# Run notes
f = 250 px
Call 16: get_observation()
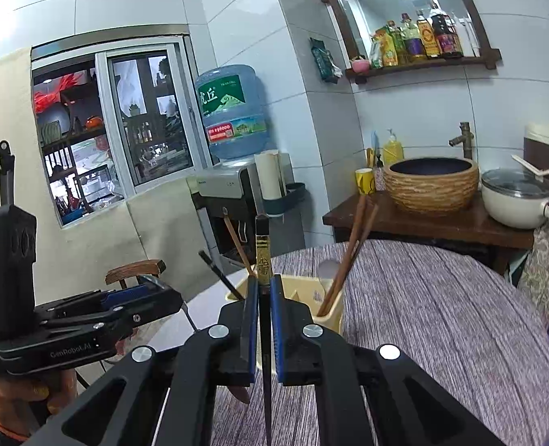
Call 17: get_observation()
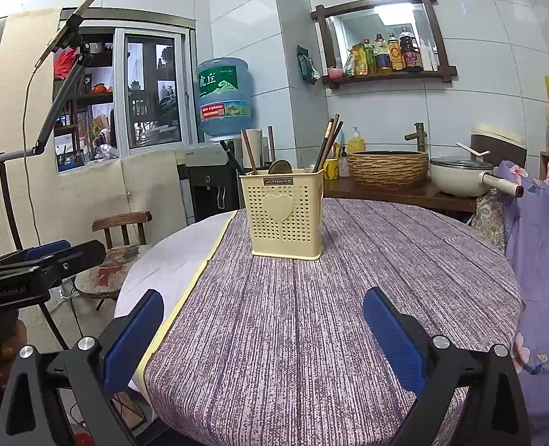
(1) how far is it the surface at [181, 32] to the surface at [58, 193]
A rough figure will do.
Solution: 42 inches
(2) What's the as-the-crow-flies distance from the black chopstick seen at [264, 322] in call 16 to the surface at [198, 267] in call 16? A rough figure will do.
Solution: 44 inches
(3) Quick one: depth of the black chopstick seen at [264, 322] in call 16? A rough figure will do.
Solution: 4 inches
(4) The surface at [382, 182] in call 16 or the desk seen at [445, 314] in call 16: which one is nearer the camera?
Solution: The desk seen at [445, 314] in call 16
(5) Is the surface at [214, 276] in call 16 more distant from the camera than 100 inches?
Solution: No
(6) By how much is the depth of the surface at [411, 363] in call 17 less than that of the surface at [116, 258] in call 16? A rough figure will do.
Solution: 31 inches
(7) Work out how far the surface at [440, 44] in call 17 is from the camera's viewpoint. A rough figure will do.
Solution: 32 inches
